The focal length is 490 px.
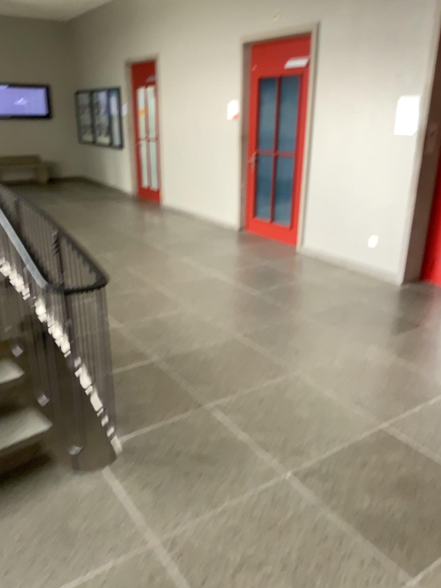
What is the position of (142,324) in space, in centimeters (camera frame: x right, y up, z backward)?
(-62, -29, -391)

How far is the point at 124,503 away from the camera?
2096mm

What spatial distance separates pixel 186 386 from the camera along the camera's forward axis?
9.94 feet

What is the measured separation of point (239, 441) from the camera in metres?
2.51

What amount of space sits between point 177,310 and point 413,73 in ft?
9.64

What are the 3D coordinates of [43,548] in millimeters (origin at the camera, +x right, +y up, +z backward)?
(-678, -1007, -1874)

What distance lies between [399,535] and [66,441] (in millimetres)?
1482

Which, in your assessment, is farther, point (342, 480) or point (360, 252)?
point (360, 252)

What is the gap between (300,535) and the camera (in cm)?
195

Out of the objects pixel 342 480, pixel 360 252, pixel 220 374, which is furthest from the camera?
pixel 360 252

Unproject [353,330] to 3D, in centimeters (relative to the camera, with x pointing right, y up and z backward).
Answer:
(105, -34, -382)

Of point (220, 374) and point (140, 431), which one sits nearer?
point (140, 431)

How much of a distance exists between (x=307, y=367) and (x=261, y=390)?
0.45 m

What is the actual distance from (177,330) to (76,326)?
43.0 inches

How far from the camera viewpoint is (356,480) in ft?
7.40

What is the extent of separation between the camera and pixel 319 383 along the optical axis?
310 centimetres

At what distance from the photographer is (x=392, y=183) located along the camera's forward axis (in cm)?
465

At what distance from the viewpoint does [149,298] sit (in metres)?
4.41

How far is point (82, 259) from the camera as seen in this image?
2.74 metres

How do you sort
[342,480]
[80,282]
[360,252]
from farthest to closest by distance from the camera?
[360,252] > [80,282] > [342,480]

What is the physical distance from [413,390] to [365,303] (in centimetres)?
151

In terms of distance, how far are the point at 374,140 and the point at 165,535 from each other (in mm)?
4047
